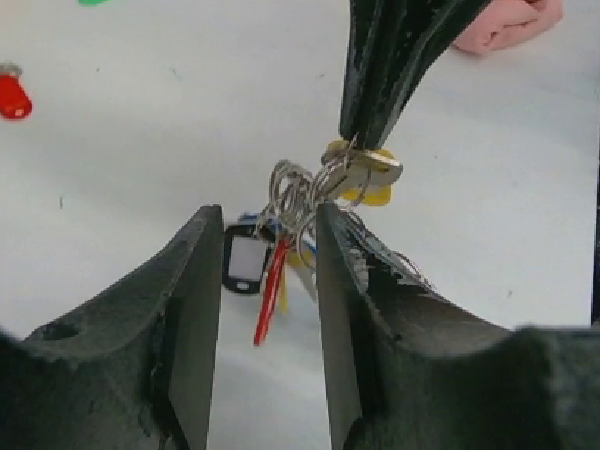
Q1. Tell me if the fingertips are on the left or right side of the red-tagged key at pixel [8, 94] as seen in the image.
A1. right

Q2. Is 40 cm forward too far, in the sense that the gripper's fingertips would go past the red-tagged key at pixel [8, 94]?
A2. yep

